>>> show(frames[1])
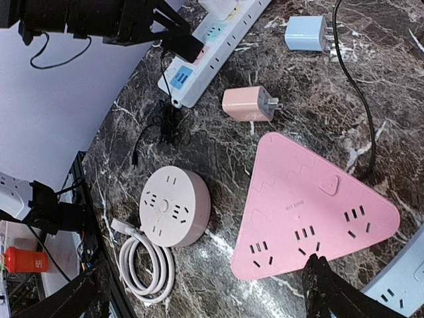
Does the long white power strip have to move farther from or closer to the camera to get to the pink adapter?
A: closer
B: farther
A
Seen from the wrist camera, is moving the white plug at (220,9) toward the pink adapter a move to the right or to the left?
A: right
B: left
A
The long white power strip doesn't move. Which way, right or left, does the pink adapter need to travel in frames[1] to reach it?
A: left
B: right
A
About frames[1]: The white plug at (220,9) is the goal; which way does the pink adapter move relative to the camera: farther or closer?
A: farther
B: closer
A
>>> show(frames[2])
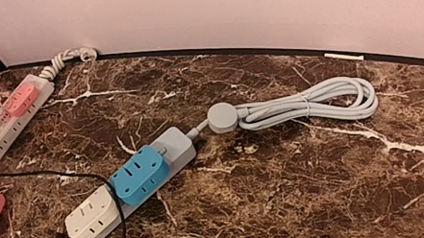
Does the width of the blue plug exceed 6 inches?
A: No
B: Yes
A
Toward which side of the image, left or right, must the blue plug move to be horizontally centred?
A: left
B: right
B
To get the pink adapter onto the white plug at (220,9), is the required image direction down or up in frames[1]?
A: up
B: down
A
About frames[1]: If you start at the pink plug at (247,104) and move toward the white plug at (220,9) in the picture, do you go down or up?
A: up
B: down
A
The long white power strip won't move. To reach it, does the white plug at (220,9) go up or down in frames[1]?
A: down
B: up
A
